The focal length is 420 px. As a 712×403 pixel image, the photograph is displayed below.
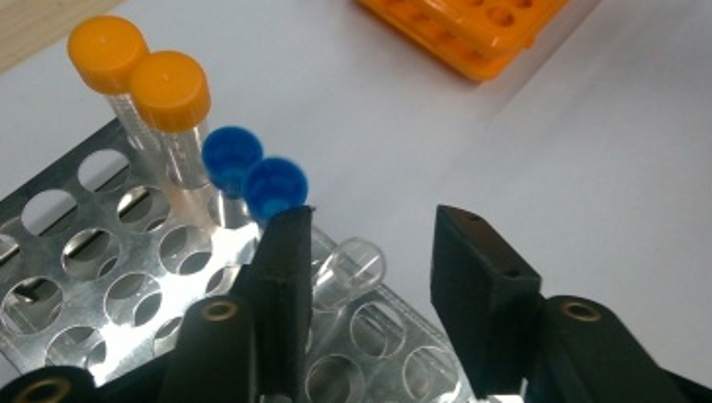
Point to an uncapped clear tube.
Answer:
(356, 265)

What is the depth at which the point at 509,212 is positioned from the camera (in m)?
0.258

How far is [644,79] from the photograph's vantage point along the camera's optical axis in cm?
32.1

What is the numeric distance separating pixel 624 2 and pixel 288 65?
0.915 feet

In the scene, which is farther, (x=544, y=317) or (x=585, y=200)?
(x=585, y=200)

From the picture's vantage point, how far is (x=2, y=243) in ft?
0.461

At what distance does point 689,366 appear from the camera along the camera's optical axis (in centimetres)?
23.4

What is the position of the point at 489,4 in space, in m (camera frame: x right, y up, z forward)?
(0.080, 0.118, 0.261)

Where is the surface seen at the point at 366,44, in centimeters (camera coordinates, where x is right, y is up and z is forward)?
(0.7, 11.0, 29.8)

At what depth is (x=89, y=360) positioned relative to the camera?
130 mm

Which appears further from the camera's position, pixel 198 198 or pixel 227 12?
pixel 227 12

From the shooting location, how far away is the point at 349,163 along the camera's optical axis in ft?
0.842

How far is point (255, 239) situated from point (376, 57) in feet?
0.616

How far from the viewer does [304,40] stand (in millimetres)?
293

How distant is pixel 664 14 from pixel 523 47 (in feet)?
0.441

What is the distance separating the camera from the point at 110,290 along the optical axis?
13.9cm

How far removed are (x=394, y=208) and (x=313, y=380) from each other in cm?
13.0

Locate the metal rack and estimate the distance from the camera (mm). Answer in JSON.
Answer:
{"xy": [67, 263], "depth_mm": 140}

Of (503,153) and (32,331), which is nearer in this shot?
(32,331)
